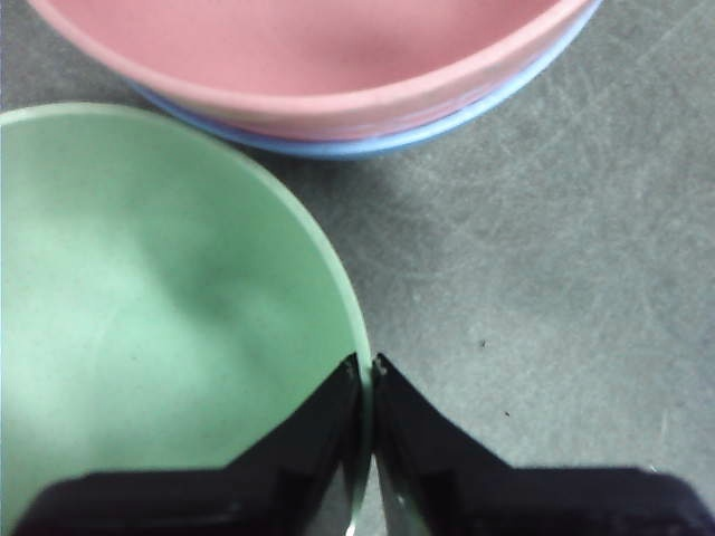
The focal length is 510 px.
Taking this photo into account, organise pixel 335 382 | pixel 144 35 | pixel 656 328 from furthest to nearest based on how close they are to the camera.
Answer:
pixel 656 328 > pixel 144 35 > pixel 335 382

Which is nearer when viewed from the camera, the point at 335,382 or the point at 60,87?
the point at 335,382

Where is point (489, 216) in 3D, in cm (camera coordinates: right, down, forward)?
(4.7, -2.0, 19.5)

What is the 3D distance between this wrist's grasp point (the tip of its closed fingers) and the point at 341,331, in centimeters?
1.3

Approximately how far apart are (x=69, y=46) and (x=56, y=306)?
11.2 cm

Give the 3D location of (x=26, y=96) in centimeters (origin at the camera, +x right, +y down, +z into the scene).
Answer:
(-14.0, -7.1, 21.0)

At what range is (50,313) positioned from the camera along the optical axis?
0.17 metres

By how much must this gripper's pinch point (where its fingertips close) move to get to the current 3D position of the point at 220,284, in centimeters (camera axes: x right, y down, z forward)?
(-5.1, -2.1, 4.5)

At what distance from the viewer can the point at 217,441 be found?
0.18 metres

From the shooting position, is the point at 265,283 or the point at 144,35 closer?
the point at 144,35

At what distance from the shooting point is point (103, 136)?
5.49 inches

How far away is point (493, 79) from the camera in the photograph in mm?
111

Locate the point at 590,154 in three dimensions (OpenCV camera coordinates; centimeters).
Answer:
(8.5, -4.3, 19.3)

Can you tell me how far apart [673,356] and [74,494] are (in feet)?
0.65

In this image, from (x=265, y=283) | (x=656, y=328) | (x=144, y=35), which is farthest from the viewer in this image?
(x=656, y=328)

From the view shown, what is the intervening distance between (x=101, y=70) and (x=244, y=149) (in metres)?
0.07

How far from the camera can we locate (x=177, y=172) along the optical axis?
0.15m

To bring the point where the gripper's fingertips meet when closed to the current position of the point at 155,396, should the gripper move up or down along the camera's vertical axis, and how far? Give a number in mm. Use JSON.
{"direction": "down", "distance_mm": 19}

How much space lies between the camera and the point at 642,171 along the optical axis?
19.1 centimetres

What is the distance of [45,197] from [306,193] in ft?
0.28

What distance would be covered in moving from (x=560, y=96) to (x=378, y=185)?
7.7 cm

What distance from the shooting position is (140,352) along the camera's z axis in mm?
182

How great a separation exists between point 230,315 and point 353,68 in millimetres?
101

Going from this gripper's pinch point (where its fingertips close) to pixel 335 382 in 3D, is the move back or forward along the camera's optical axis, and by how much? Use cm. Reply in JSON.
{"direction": "back", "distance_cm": 2.0}

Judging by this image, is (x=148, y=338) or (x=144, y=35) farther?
(x=148, y=338)

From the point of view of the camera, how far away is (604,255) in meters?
0.19

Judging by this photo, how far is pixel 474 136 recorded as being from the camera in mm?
196
